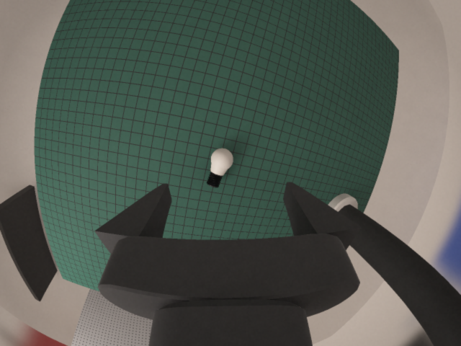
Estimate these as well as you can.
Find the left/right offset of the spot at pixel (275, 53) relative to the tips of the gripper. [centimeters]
right by 7 centimeters
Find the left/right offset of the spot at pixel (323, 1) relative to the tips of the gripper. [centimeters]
right by 17 centimeters
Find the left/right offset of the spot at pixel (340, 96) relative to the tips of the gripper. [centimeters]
right by 19 centimeters
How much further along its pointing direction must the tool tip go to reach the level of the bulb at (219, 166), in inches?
3 inches
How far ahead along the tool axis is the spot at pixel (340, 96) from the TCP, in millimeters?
165 millimeters
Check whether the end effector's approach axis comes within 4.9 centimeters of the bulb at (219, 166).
yes
